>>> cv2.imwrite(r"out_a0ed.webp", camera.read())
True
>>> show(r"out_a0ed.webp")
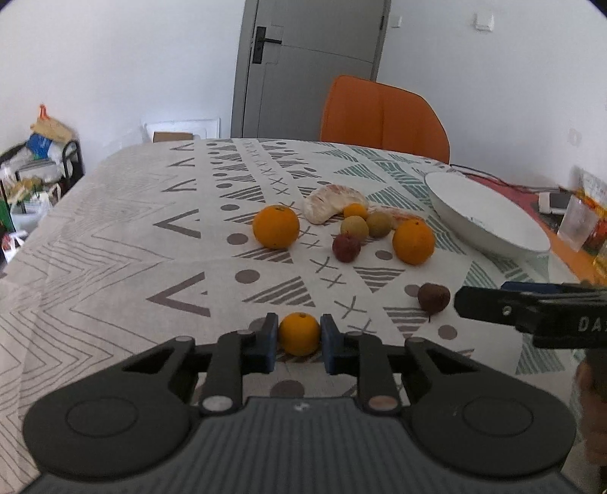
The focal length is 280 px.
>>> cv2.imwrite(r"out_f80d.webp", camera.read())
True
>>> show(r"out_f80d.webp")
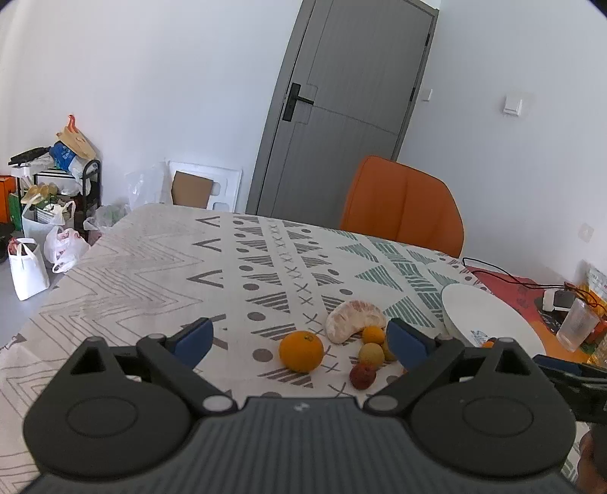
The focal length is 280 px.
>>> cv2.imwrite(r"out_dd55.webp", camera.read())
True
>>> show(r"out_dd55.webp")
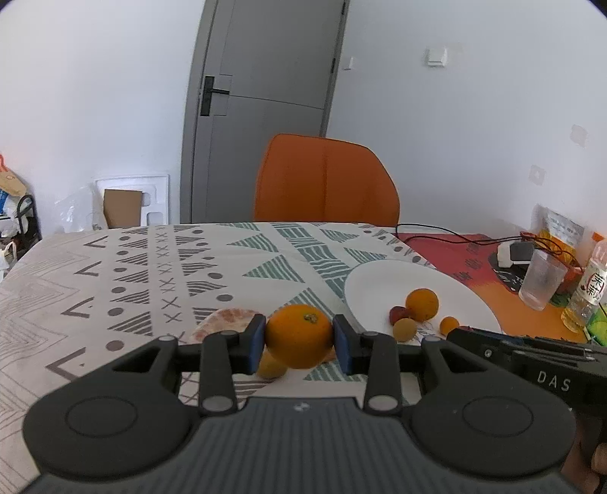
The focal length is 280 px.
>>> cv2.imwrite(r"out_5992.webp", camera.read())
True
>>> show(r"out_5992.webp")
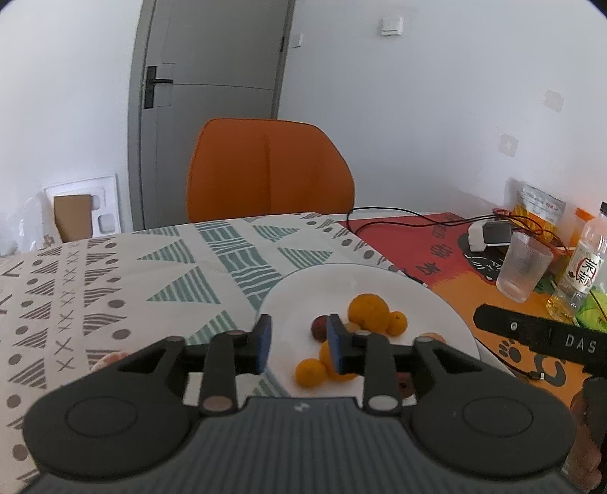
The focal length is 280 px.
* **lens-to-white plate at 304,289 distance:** 0.28 m
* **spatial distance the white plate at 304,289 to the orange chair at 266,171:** 0.53 m
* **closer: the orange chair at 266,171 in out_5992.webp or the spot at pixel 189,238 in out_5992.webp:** the spot at pixel 189,238 in out_5992.webp
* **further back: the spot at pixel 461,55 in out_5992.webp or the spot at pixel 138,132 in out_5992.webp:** the spot at pixel 138,132 in out_5992.webp
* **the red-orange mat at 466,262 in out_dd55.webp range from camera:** 0.55 m
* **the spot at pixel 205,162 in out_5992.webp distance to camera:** 0.59 m
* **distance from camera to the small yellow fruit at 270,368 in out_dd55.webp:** 0.22 m
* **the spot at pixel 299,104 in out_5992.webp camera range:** 1.38 m
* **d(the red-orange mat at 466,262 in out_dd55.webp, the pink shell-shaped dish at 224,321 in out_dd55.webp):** 0.53 m
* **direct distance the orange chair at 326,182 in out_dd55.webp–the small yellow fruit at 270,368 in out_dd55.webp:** 0.70 m
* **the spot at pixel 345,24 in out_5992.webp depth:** 0.96 m
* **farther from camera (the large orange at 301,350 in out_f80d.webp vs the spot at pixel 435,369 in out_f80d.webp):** the large orange at 301,350 in out_f80d.webp
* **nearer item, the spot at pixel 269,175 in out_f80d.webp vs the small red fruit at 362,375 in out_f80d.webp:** the small red fruit at 362,375 in out_f80d.webp
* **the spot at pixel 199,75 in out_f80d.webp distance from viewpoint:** 1.29 m
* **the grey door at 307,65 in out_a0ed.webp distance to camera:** 1.41 m
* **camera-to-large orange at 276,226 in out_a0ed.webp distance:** 0.22 m
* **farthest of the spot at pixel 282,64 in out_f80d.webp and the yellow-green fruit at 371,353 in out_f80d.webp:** the spot at pixel 282,64 in out_f80d.webp
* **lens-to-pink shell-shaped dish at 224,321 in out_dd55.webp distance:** 0.26 m
